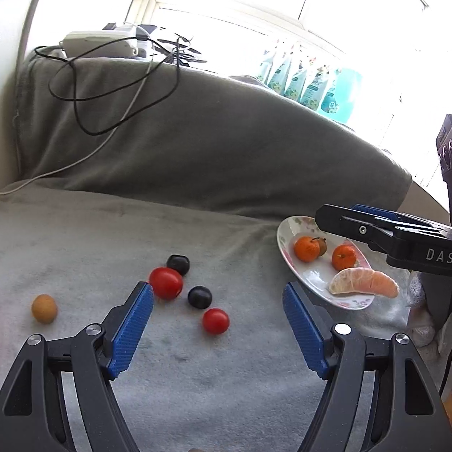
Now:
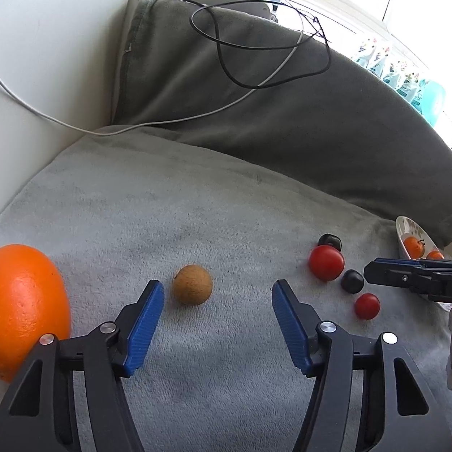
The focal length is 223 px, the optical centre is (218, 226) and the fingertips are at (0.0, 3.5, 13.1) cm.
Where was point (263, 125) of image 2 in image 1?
[128, 159]
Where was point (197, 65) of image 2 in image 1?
[68, 117]
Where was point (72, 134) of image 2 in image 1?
out of view
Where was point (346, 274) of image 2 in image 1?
[190, 292]
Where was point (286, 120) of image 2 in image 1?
[148, 149]
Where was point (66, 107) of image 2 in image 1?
out of view
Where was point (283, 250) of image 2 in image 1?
[127, 275]
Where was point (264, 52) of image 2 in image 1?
[118, 92]
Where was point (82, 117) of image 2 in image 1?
out of view
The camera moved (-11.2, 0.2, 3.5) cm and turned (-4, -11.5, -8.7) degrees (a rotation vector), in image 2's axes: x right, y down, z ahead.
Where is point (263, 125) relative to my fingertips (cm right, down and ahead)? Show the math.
In image 1: (128, 159)
Lens distortion: too large to triangulate
Depth by eye ≈ 27.1 cm
Right of the camera ≈ 6.0 cm
Down from the camera ≈ -13.5 cm
Offset = (right, down, depth) - fingertips = (6.0, -13.5, 27.1) - (0.0, 3.5, 13.1) = (6.0, -17.0, 14.0) cm
Between the fingers? no
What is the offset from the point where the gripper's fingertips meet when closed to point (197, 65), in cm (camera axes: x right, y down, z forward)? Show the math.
In image 1: (68, 117)
Lens distortion: too large to triangulate
Depth by eye ≈ 22.5 cm
Right of the camera ≈ -2.6 cm
Down from the camera ≈ -20.1 cm
Offset = (right, down, depth) - fingertips = (-2.6, -20.1, 22.5) - (0.0, 3.5, 13.1) = (-2.6, -23.6, 9.4) cm
Between the fingers? no
